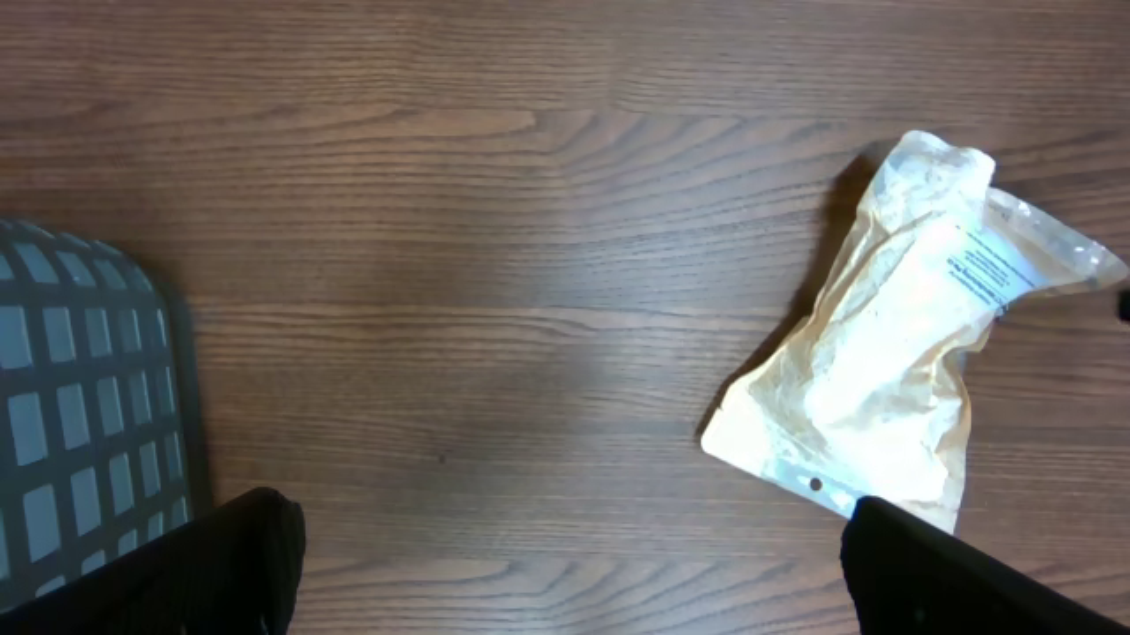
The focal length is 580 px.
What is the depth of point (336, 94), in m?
0.35
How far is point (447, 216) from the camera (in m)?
0.36
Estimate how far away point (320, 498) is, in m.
0.36
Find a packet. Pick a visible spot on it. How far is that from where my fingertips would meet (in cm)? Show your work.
Where the fingertips would meet: pixel (561, 521), depth ≈ 9.5 cm
Packet: pixel (841, 422), depth ≈ 33.1 cm
Forward = object depth - fingertip depth = 33.1 - 9.5 = 23.6 cm
Right of the fingertips ≈ 16.0 cm
Down from the fingertips ≈ 2.6 cm
Distance = √(forward² + right² + down²) = √(23.6² + 16.0² + 2.6²) = 28.6 cm
